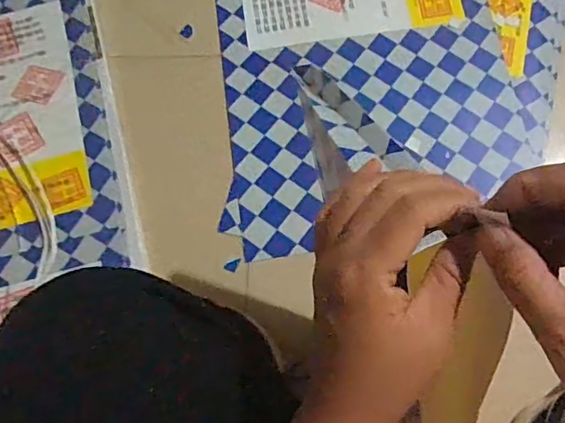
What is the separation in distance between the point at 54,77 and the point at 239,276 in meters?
0.438

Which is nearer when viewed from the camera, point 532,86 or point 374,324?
point 374,324

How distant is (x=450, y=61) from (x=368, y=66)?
136mm

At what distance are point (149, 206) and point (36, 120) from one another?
231mm

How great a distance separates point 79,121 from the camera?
0.884 meters

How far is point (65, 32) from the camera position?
93.2cm

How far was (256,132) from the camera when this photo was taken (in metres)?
0.868

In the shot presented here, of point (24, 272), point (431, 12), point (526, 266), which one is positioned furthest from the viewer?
point (431, 12)

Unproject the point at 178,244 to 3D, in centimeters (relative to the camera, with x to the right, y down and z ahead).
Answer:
(-14.8, 4.8, 82.3)

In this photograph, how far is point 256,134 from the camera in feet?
2.841

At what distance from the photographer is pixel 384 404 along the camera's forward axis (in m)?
0.259

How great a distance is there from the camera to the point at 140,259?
32.23 inches

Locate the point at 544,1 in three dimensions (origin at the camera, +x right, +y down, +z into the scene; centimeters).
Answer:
(44.7, -35.8, 89.3)

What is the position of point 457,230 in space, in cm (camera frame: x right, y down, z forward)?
(8.9, 1.0, 27.0)

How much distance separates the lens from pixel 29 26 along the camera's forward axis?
0.946 metres

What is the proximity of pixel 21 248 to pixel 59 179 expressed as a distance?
11.2 centimetres

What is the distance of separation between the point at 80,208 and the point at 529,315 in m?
0.730

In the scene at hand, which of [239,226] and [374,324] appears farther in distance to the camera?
[239,226]

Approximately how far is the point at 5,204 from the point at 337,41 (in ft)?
1.861

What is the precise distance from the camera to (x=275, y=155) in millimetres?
854

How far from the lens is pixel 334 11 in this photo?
921 millimetres

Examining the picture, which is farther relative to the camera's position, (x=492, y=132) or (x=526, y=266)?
(x=492, y=132)

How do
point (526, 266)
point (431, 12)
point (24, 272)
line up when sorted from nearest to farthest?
point (526, 266)
point (24, 272)
point (431, 12)
